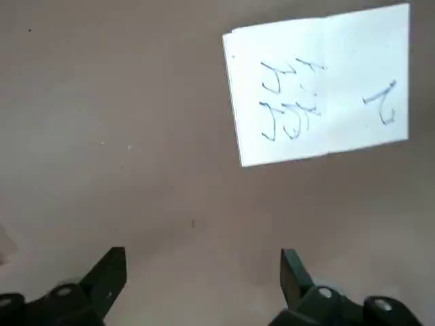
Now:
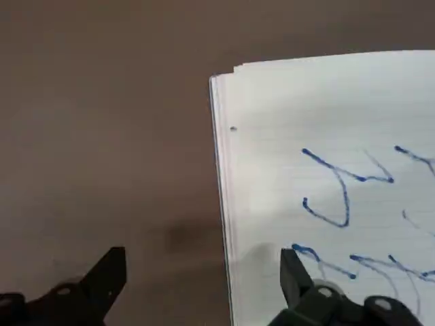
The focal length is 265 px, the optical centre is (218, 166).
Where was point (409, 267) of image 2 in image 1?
[305, 108]
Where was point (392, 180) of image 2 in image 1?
[296, 73]
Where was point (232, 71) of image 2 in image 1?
[231, 32]
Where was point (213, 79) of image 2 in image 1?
[223, 36]
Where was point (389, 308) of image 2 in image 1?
on the gripper
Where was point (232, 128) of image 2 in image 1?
[232, 56]
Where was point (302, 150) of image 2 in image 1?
[261, 63]
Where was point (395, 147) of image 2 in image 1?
[297, 59]
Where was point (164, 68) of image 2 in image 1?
[203, 32]
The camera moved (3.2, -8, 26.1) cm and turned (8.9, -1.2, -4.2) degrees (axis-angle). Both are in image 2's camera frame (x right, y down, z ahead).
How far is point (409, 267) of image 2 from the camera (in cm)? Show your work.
Same point in image 1: (305, 108)
Lens distortion: small
Corrected for the turn = (305, 108) rotated by (-8.9, 1.2, 4.2) degrees = (312, 156)
Disparity in y = 156 - 267 = -111 px
Pixels from centre = 156 - 166 = -10 px
Depth = (focal length · move down - pixels from centre · move ahead) / disparity = (265 · (-8) - (-10) · 26.1) / (-111) = (-2120 - (-261)) / (-111) = -1859 / (-111) = 16.7 cm
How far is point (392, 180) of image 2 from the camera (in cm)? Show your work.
Same point in image 1: (296, 73)
Lens distortion: small
Corrected for the turn = (296, 73) rotated by (-8.9, 1.2, 4.2) degrees = (304, 123)
Disparity in x = 304 - 392 = -88 px
Pixels from centre = 304 - 218 = 86 px
Depth = (focal length · move right - pixels from centre · move ahead) / disparity = (265 · 3.2 - 86 · 26.1) / (-88) = (848 - 2244.6) / (-88) = -1396.6 / (-88) = 15.9 cm
